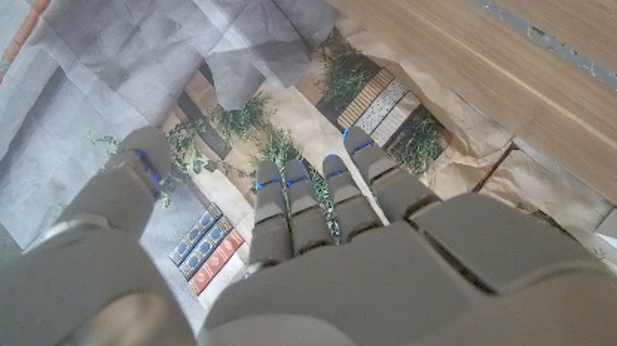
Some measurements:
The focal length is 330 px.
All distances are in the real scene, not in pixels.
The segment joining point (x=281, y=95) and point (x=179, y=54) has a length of 10.5 inches.
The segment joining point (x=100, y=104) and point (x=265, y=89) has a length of 15.9 inches.
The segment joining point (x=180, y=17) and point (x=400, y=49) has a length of 17.8 inches.
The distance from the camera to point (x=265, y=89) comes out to 24.1 inches.
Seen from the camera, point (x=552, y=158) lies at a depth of 19.4 inches.
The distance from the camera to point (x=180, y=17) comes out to 26.9 inches.
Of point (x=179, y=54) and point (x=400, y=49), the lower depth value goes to point (x=400, y=49).
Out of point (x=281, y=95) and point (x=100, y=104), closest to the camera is point (x=281, y=95).
